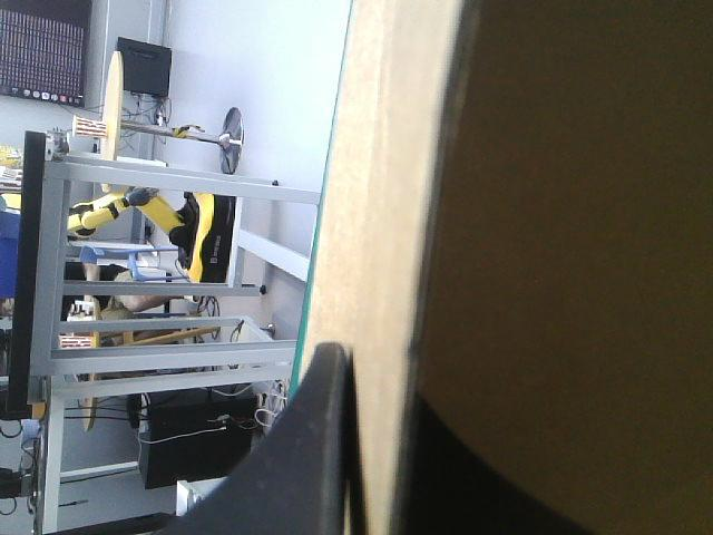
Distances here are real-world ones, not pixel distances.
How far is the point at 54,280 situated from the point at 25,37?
3.477 m

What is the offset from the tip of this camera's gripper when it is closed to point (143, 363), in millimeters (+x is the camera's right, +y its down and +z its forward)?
(-489, 258, 1177)

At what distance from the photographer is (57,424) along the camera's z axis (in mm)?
1218

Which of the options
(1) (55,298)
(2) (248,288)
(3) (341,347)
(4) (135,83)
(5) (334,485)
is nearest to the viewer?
(5) (334,485)

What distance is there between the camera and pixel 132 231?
3687 millimetres

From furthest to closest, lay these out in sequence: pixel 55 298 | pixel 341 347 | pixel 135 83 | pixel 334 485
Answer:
1. pixel 135 83
2. pixel 55 298
3. pixel 341 347
4. pixel 334 485

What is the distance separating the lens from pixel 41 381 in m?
1.208

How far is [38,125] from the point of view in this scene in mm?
3963

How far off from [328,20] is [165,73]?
100.48 inches

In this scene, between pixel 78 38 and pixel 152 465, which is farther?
pixel 78 38

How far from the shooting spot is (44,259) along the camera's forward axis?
1156mm

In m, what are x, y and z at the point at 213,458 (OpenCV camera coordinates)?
(-0.416, 0.658, 1.670)

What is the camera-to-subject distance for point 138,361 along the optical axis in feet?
4.226

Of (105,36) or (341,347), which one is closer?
(341,347)

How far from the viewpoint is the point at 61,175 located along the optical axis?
1196 mm

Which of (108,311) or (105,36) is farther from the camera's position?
(105,36)

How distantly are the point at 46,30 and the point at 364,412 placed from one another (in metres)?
4.625

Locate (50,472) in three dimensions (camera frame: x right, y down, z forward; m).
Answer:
(-0.662, 0.511, 1.225)

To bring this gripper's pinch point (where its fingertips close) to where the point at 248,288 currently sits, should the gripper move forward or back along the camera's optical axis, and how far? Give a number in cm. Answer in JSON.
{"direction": "forward", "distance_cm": 204.7}

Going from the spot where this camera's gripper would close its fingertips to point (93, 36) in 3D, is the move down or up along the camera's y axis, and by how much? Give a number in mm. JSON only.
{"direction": "up", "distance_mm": 1522}

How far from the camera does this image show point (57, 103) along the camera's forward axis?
4.014 meters

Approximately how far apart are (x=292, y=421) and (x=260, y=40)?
2.539m

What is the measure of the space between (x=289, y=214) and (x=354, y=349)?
1.930 metres

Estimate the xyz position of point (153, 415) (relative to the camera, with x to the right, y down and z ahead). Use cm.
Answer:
(-55.9, 49.4, 156.4)

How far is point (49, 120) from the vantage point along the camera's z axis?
157.43 inches

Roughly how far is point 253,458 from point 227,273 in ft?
7.641

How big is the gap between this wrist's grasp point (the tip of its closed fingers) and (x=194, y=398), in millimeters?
1640
